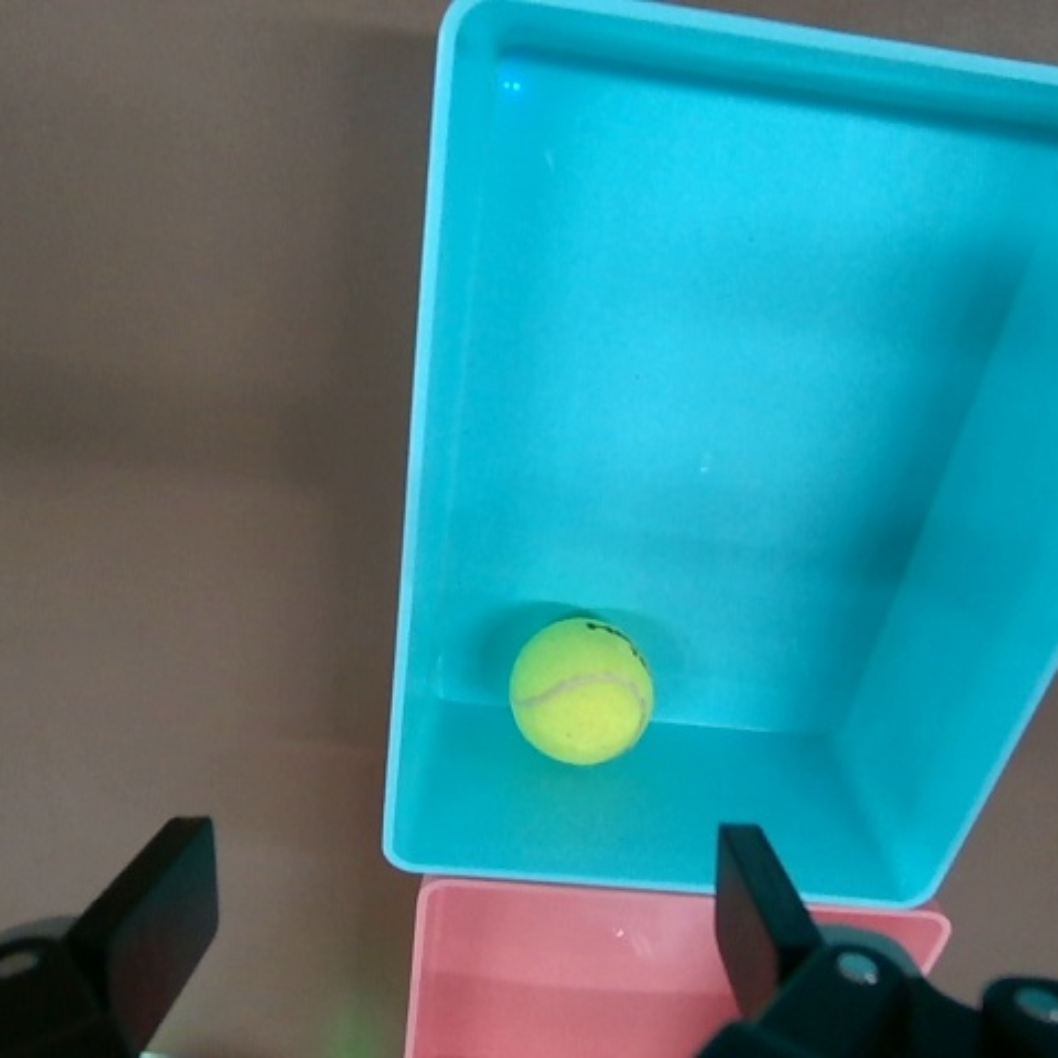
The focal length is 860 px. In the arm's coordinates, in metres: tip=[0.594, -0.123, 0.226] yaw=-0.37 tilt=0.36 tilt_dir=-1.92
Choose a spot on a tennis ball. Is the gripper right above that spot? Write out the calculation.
Tennis ball: pixel (580, 682)
Going straight down, the gripper lands at: (493, 427)
Error right in the picture ≈ 0.035 m
Error up in the picture ≈ -0.096 m
Picture right, in the arm's axes = (cos(yaw), sin(yaw)) = (cos(-0.37), sin(-0.37)) = (0.932, -0.362)
Picture up, in the arm's axes = (-sin(yaw), cos(yaw)) = (0.362, 0.932)
Move = error right × picture right + error up × picture up = 0.035 × (0.932, -0.362) + (-0.096) × (0.362, 0.932) = (-0.002, -0.102) m
Goal = tip + move = (0.594, -0.123) + (-0.002, -0.102) = (0.592, -0.225) m
Length of the move = √((-0.002)² + (-0.102)²) = 0.102 m
Lined up (within 0.02 m)? 0.102 ≥ 0.02, so no
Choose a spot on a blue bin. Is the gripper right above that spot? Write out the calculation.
Blue bin: pixel (821, 347)
Going straight down, the gripper lands at: (493, 427)
Error right in the picture ≈ 0.135 m
Error up in the picture ≈ 0.034 m
Picture right, in the arm's axes = (cos(yaw), sin(yaw)) = (cos(-0.37), sin(-0.37)) = (0.932, -0.362)
Picture up, in the arm's axes = (-sin(yaw), cos(yaw)) = (0.362, 0.932)
Move = error right × picture right + error up × picture up = 0.135 × (0.932, -0.362) + 0.034 × (0.362, 0.932) = (0.138, -0.017) m
Goal = tip + move = (0.594, -0.123) + (0.138, -0.017) = (0.732, -0.140) m
Length of the move = √(0.138² + (-0.017)²) = 0.139 m
Lined up (within 0.02 m)? 0.139 ≥ 0.02, so no
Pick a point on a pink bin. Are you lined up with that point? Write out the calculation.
Pink bin: pixel (527, 970)
Going straight down, the gripper lands at: (493, 427)
Error right in the picture ≈ 0.012 m
Error up in the picture ≈ -0.370 m
Picture right, in the arm's axes = (cos(yaw), sin(yaw)) = (cos(-0.37), sin(-0.37)) = (0.932, -0.362)
Picture up, in the arm's axes = (-sin(yaw), cos(yaw)) = (0.362, 0.932)
Move = error right × picture right + error up × picture up = 0.012 × (0.932, -0.362) + (-0.370) × (0.362, 0.932) = (-0.123, -0.349) m
Goal = tip + move = (0.594, -0.123) + (-0.123, -0.349) = (0.471, -0.472) m
Length of the move = √((-0.123)² + (-0.349)²) = 0.370 m
Lined up (within 0.02 m)? 0.370 ≥ 0.02, so no
